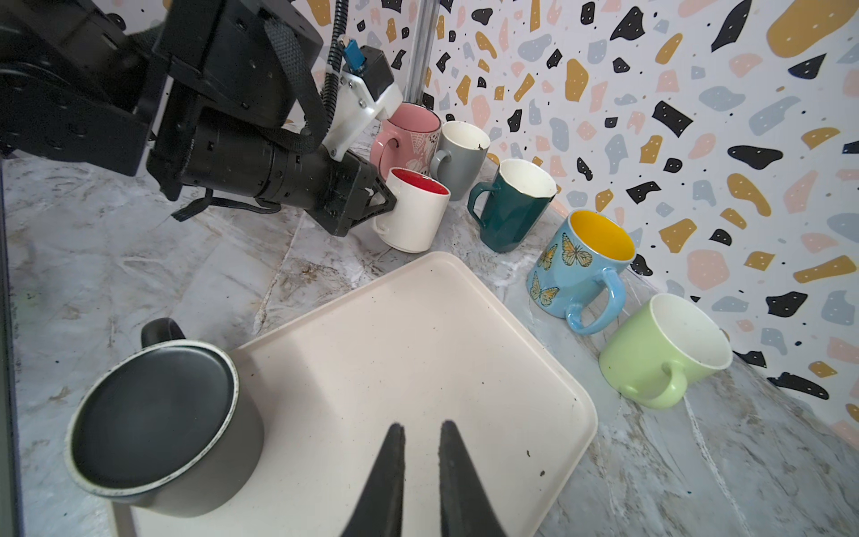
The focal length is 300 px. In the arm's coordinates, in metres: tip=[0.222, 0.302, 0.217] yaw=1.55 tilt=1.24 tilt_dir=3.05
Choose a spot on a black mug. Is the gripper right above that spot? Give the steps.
Black mug: pixel (153, 414)
Where the gripper would land: (369, 522)
Error right in the image ~ -0.134 m
Error up in the image ~ 0.034 m
Image right, in the arm's axes = (cos(yaw), sin(yaw)) = (cos(1.55), sin(1.55)) = (0.021, 1.000)
Image up, in the arm's axes = (-sin(yaw), cos(yaw)) = (-1.000, 0.021)
Move = error right * image right + error up * image up = -0.134 * (0.021, 1.000) + 0.034 * (-1.000, 0.021) = (-0.037, -0.133) m
Target = tip + move = (0.222, 0.302) + (-0.037, -0.133) = (0.185, 0.169) m
Length of the move = sqrt((-0.037)**2 + (-0.133)**2) = 0.138 m
Lined up (within 0.02 m)? 0.138 >= 0.02, so no
